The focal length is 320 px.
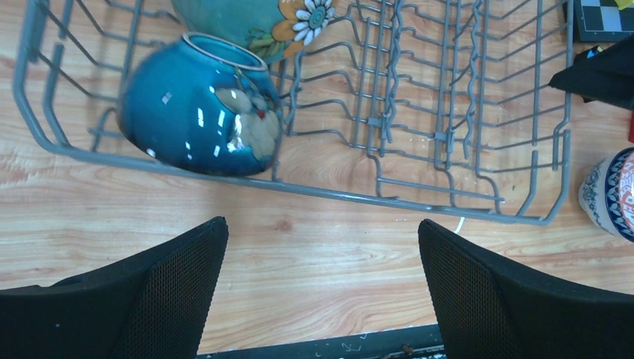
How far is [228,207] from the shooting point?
1.015 ft

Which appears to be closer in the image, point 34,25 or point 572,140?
point 34,25

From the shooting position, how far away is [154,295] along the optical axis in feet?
0.279

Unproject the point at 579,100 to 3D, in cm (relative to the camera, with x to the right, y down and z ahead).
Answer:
(36.5, -11.7, 45.2)

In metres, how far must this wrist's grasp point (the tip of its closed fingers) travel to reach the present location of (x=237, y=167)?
0.080

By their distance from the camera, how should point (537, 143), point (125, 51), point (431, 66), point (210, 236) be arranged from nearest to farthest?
point (210, 236) → point (125, 51) → point (431, 66) → point (537, 143)

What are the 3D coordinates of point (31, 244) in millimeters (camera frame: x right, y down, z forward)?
(-241, 51, 264)

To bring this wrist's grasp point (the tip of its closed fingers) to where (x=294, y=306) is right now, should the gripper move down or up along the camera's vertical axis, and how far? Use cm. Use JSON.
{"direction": "down", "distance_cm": 10.4}

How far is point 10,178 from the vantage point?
0.863 feet

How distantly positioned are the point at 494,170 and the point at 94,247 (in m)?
0.435

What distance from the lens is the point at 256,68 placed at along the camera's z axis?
21.4 cm

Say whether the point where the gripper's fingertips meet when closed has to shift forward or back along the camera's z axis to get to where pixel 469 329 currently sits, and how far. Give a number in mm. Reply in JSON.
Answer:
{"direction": "back", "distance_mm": 54}

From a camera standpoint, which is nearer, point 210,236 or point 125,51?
point 210,236

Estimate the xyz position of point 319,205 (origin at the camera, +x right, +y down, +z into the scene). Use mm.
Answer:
(-3, 23, 335)

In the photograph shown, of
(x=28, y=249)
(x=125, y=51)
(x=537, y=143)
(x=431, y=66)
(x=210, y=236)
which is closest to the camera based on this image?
(x=210, y=236)

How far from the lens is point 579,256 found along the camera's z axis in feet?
1.408

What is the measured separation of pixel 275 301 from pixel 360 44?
28.8 cm

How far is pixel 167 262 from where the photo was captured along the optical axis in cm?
9.2

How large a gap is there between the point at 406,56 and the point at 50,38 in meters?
0.351

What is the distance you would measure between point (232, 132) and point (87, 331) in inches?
5.66

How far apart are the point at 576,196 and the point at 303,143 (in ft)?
1.269

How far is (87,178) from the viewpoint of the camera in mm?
278

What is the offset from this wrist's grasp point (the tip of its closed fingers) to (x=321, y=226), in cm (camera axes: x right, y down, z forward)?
(0.0, 2.7, 18.4)

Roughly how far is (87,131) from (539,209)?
513 millimetres

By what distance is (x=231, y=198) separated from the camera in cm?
31.1

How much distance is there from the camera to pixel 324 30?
0.351m

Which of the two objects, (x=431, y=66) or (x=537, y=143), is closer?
(x=431, y=66)
